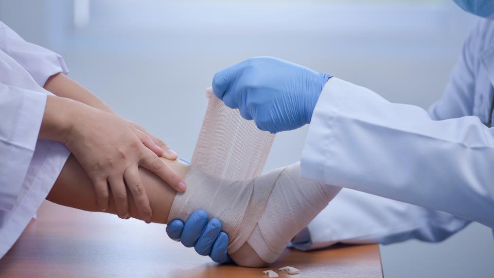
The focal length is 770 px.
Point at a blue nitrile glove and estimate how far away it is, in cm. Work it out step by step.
Location: (270, 92)
Endpoints: (212, 84), (317, 98)
Span in pixels = √((317 - 212)² + (98 - 84)²) = 106 px
Real span ≈ 15.0 cm
Depth = focal length × real span / span in pixels = 770 × 15.0 / 106 = 109.0 cm
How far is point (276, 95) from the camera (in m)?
1.086
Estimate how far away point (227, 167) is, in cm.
117.1
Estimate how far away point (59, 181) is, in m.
1.076
